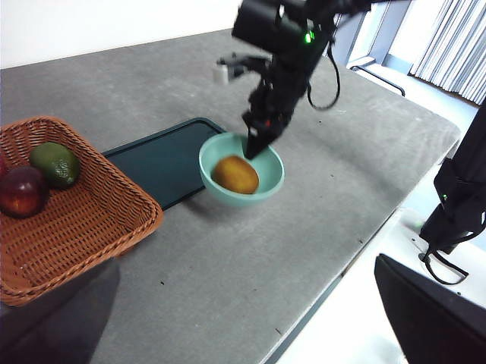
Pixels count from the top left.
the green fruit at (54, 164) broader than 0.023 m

Yep.

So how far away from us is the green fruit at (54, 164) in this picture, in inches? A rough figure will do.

19 in from the camera.

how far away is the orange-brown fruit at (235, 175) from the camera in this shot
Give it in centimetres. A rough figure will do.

That's 52 cm.

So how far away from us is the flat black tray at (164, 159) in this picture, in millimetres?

Somewhere near 616 mm.

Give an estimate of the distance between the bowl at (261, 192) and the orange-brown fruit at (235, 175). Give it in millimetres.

Looks like 47 mm.

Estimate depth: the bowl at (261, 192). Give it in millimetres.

Somewhere near 517 mm.

